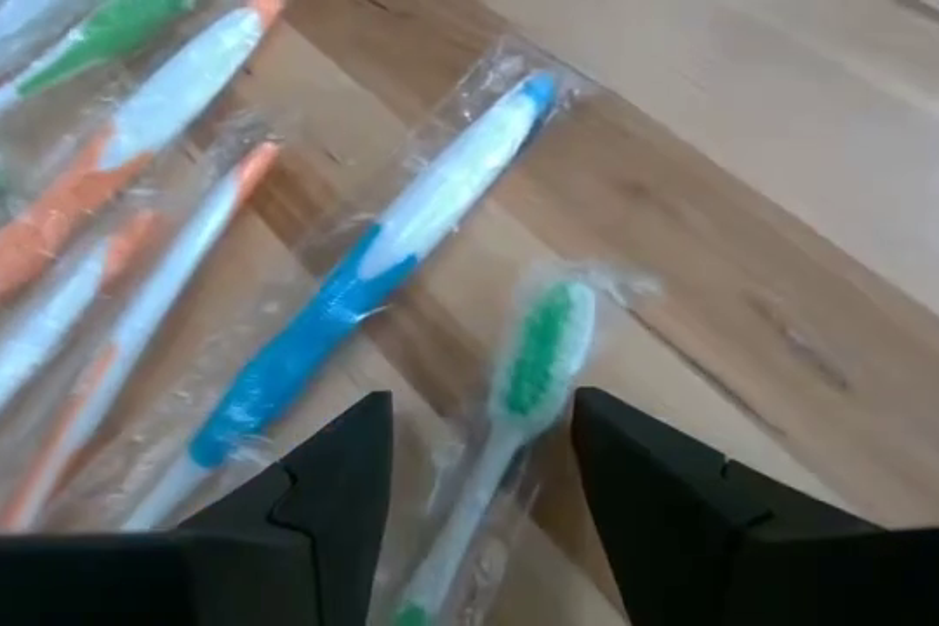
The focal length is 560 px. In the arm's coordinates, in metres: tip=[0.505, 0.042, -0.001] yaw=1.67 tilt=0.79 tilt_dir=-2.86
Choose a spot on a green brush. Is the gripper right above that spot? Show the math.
Green brush: pixel (513, 404)
Spot straight below the gripper: (494, 407)
Offset right in the image ~ 0.004 m
Offset up in the image ~ 0.000 m
Image right, in the arm's axes = (cos(yaw), sin(yaw)) = (cos(1.67), sin(1.67)) = (-0.099, 0.995)
Image up, in the arm's axes = (-sin(yaw), cos(yaw)) = (-0.995, -0.099)
Move = offset right * image right + offset up * image up = 0.004 * (-0.099, 0.995) + 0.000 * (-0.995, -0.099) = (0.000, 0.004) m
New position = tip + move = (0.505, 0.042) + (0.000, 0.004) = (0.505, 0.046) m
Length of the move = sqrt(0.000**2 + 0.004**2) = 0.004 m
Lined up (within 0.02 m)? 0.004 < 0.02, so yes
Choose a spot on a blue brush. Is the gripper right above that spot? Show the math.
Blue brush: pixel (353, 289)
Spot straight below the gripper: (494, 407)
Offset right in the image ~ -0.029 m
Offset up in the image ~ 0.026 m
Image right, in the arm's axes = (cos(yaw), sin(yaw)) = (cos(1.67), sin(1.67)) = (-0.099, 0.995)
Image up, in the arm's axes = (-sin(yaw), cos(yaw)) = (-0.995, -0.099)
Move = offset right * image right + offset up * image up = -0.029 * (-0.099, 0.995) + 0.026 * (-0.995, -0.099) = (-0.023, -0.031) m
New position = tip + move = (0.505, 0.042) + (-0.023, -0.031) = (0.482, 0.011) m
Length of the move = sqrt((-0.023)**2 + (-0.031)**2) = 0.039 m
Lined up (within 0.02 m)? 0.039 >= 0.02, so no
